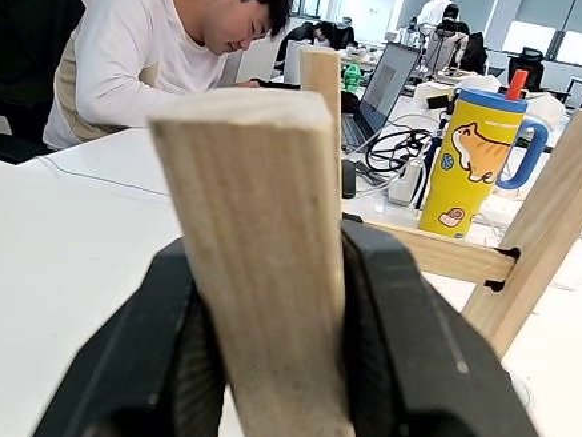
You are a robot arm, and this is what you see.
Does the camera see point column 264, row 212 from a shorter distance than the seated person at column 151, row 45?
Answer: yes
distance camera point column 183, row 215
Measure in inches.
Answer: 2.5 in from the camera.
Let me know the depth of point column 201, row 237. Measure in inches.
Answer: It's roughly 2.5 in from the lens.
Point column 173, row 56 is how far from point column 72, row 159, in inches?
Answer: roughly 16.9 in
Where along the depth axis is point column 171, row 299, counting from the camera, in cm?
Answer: Point column 171, row 299 sits about 6.3 cm away.
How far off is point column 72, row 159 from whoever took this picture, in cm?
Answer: It's roughly 56.7 cm from the lens.
